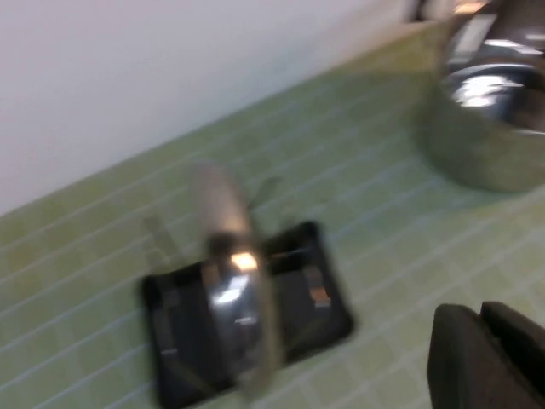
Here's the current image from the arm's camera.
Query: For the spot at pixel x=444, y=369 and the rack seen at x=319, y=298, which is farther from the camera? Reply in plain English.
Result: My answer is the rack seen at x=319, y=298.
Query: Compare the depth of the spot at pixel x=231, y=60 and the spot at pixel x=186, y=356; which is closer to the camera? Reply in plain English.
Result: Pretty sure it's the spot at pixel x=186, y=356.
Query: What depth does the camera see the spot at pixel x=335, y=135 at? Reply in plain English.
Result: 67.2cm, roughly.
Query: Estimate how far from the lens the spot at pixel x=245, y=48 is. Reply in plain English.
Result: I'd estimate 63.1cm.
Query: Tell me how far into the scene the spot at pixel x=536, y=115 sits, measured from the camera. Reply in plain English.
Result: Roughly 63.9cm from the viewpoint.
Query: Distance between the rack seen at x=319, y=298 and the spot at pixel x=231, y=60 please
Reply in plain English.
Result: Approximately 30.9cm.
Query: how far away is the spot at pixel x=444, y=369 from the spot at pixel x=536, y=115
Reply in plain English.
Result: Straight line: 64.8cm.
